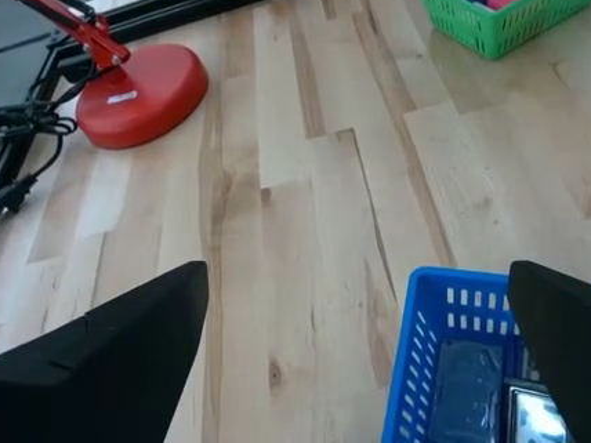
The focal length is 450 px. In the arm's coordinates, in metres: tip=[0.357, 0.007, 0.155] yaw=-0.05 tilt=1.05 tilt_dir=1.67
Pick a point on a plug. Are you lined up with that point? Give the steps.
Plug: at (10, 195)
Going straight down, the gripper lands at: (412, 409)
Gap right in the picture ≈ -0.358 m
Gap up in the picture ≈ 0.215 m
Picture right, in the arm's axes = (cos(yaw), sin(yaw)) = (cos(-0.05), sin(-0.05)) = (0.999, -0.050)
Picture up, in the arm's axes = (-sin(yaw), cos(yaw)) = (0.050, 0.999)
Move = gap right · picture right + gap up · picture up = -0.358 · (0.999, -0.050) + 0.215 · (0.050, 0.999) = (-0.347, 0.233) m
New position = tip + move = (0.357, 0.007) + (-0.347, 0.233) = (0.010, 0.240) m
Length of the move = √((-0.347)² + 0.233²) = 0.418 m
Lined up (within 0.02 m)? 0.418 ≥ 0.02, so no
